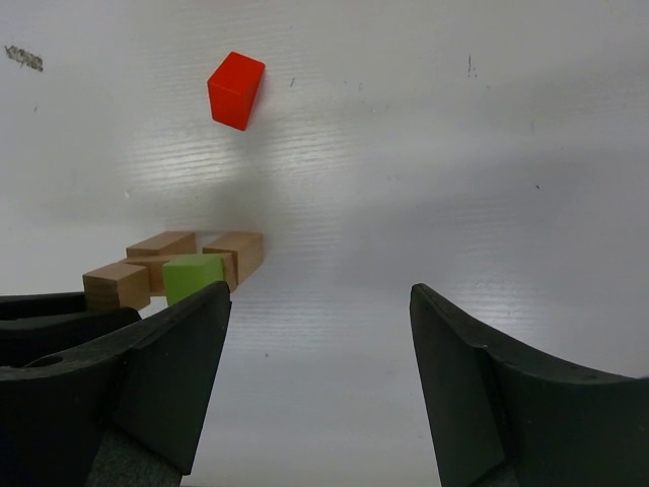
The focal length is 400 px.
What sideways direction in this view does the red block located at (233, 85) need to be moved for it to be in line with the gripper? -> Right
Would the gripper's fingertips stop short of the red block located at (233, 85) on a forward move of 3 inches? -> Yep
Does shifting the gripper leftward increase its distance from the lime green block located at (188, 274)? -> Nope
